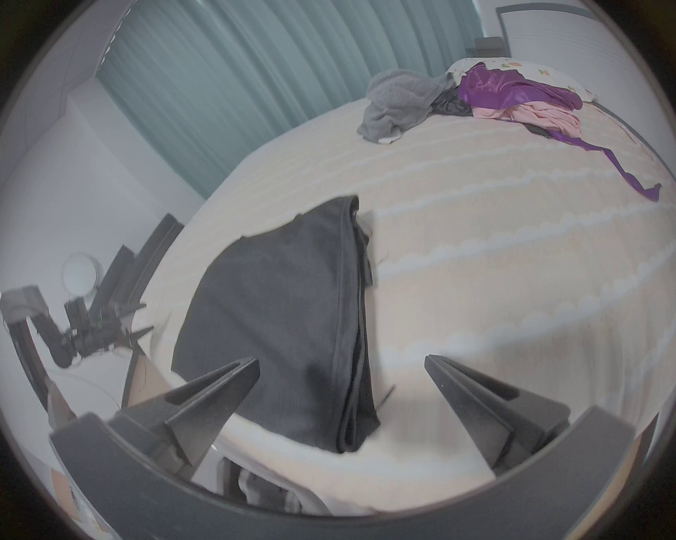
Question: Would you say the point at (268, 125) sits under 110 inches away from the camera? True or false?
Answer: true

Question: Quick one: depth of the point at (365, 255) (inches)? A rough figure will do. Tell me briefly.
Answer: Roughly 7 inches.

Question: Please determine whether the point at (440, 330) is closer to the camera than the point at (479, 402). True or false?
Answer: false

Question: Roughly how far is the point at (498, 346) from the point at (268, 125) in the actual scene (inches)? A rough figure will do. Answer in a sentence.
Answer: It comes to 76 inches.

